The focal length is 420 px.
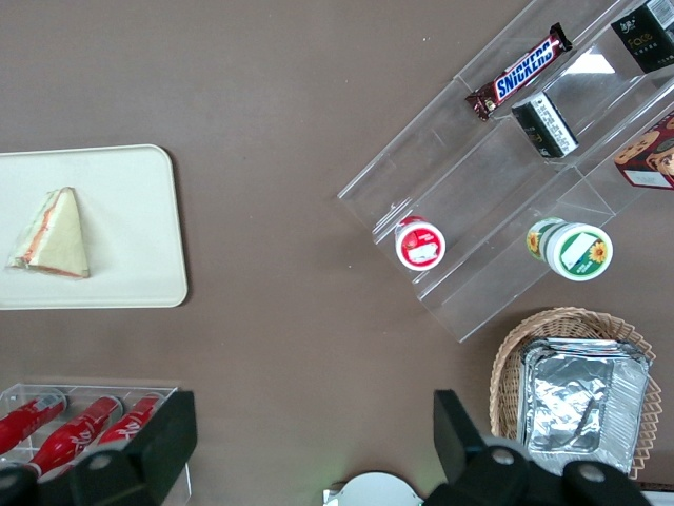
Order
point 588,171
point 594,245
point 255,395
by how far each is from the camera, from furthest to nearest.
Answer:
1. point 255,395
2. point 588,171
3. point 594,245

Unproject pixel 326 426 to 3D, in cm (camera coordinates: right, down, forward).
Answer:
(-2.7, 29.4, 69.6)

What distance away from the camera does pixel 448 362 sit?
65.7cm

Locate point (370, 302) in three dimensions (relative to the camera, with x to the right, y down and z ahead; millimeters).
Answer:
(41, 80, 642)

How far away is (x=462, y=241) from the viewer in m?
0.613

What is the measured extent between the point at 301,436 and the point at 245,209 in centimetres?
39.1

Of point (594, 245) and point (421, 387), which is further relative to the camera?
point (421, 387)

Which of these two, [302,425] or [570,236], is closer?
[570,236]

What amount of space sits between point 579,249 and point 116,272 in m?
0.640

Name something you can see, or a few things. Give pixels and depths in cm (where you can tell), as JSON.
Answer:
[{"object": "sandwich", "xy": [52, 233]}, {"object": "tray", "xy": [133, 200], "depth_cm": 63.4}]

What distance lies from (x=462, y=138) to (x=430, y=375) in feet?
1.198

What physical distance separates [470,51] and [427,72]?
2.37 inches

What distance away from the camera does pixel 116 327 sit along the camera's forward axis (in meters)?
0.689

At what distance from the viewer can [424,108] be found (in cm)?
57.1

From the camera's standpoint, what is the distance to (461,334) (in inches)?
24.90

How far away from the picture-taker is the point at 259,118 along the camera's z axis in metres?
0.595

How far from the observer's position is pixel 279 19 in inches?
22.15

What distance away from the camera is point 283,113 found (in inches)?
23.23
